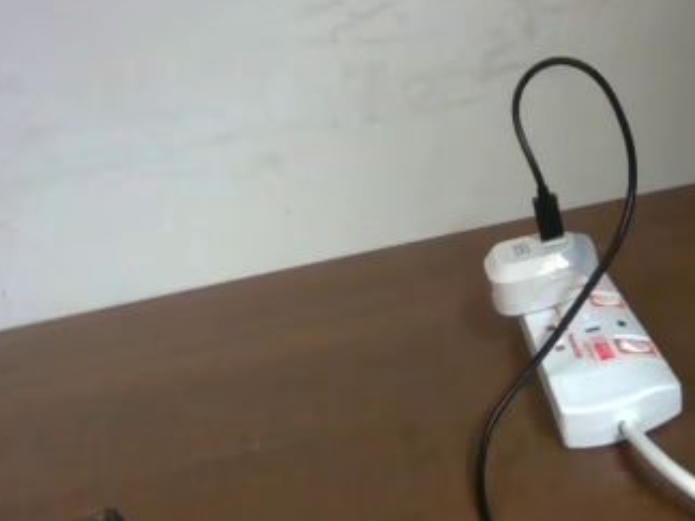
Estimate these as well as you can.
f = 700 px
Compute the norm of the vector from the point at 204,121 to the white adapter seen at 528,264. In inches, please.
About 12.1 in.
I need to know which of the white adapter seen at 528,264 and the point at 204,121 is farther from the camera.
The point at 204,121.
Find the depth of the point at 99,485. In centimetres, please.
About 42.3 cm.
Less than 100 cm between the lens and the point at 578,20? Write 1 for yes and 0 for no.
1
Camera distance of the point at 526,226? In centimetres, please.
About 59.5 cm.
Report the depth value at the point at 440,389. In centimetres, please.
About 41.4 cm.
